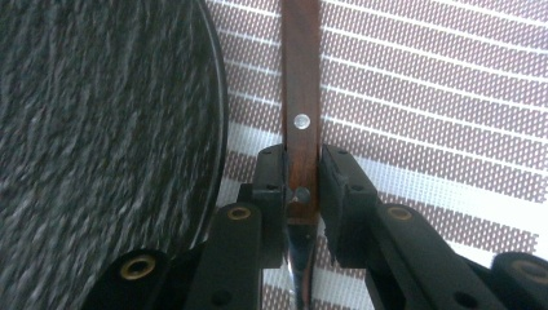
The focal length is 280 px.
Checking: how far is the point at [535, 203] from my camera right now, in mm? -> About 109 mm
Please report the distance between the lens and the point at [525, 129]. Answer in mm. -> About 112 mm
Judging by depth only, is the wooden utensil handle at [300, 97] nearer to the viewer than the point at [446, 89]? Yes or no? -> Yes
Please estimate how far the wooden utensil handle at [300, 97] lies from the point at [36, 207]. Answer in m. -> About 0.102 m
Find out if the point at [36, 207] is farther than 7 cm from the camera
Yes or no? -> Yes
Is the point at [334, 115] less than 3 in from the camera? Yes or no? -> No
